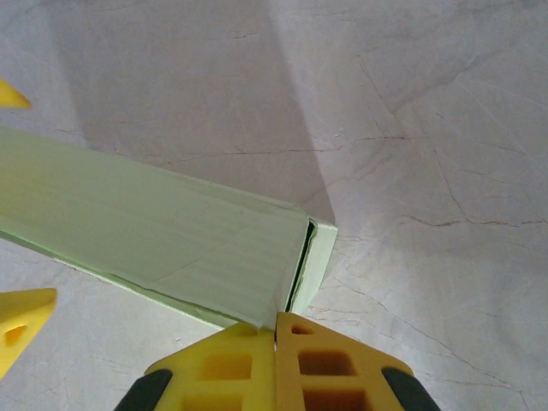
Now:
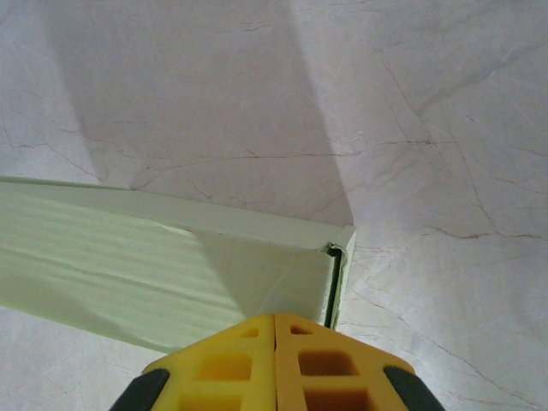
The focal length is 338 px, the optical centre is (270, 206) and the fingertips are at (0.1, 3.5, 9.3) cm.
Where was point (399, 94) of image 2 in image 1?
[376, 95]
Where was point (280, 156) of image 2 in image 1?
[266, 152]
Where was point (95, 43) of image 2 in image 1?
[93, 49]
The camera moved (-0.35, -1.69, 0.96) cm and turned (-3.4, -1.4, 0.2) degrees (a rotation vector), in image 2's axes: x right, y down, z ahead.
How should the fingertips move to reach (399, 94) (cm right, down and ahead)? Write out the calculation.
Match in image 1: (376, 95)
Lens distortion: small
Corrected for the turn = (376, 95) rotated by (3.4, 1.4, -0.2) degrees = (387, 71)
Disparity in y = 71 − 94 = -23 px
Pixels from centre = 71 − 206 = -135 px
Depth = (focal length × move down − pixels from centre × move ahead) / disparity = (338 × (-1.69) − (-135) × 0.96) / (-23) = (-571.22 − (-129.6)) / (-23) = -441.62 / (-23) = 19.2 cm
Right of the camera = (x − centre x) × depth / focal length = (399 − 270) × 19.2 / 338 = 7.3 cm
Down from the camera = (y − centre y) × depth / focal length = (94 − 206) × 19.2 / 338 = -6.4 cm
From the fingertips = (right, down, depth) − fingertips = (7.3, -6.4, 19.2) − (0.1, 3.5, 9.3) = (7.2, -9.9, 9.9) cm
Between the fingers? no
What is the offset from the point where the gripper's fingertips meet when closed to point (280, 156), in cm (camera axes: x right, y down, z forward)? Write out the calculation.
Match in image 1: (266, 152)
Lens distortion: small
Corrected for the turn = (266, 152) rotated by (3.4, 1.4, -0.2) degrees = (274, 131)
Disparity in y = 131 − 156 = -25 px
Pixels from centre = 131 − 206 = -75 px
Depth = (focal length × move down − pixels from centre × move ahead) / disparity = (338 × (-1.69) − (-75) × 0.96) / (-25) = (-571.22 − (-72)) / (-25) = -499.22 / (-25) = 20.0 cm
Right of the camera = (x − centre x) × depth / focal length = (280 − 270) × 20.0 / 338 = 0.6 cm
Down from the camera = (y − centre y) × depth / focal length = (156 − 206) × 20.0 / 338 = -3.0 cm
From the fingertips = (right, down, depth) − fingertips = (0.6, -3.0, 20.0) − (0.1, 3.5, 9.3) = (0.5, -6.5, 10.7) cm
Between the fingers? no
